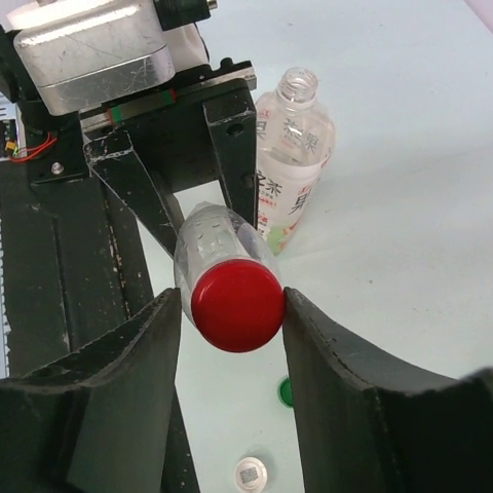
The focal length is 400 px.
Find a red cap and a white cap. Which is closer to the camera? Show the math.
Red cap: pixel (236, 303), depth ≈ 13.1 cm
White cap: pixel (251, 475), depth ≈ 36.9 cm
Comparison: 13.1 < 36.9
Closer: red cap
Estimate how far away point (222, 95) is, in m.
0.170
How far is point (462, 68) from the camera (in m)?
0.670
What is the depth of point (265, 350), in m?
0.425
